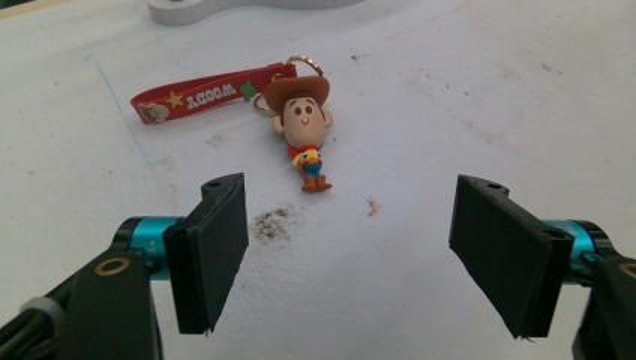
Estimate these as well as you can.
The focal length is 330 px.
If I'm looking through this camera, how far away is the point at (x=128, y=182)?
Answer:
approx. 192 mm
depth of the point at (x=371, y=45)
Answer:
approx. 268 mm
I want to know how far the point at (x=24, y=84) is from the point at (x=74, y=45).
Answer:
approx. 54 mm
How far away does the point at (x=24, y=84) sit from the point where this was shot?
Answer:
approx. 248 mm
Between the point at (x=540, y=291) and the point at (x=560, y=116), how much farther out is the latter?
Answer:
approx. 147 mm
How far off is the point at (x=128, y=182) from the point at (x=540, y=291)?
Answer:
approx. 203 mm
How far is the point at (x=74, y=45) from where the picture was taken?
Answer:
approx. 277 mm
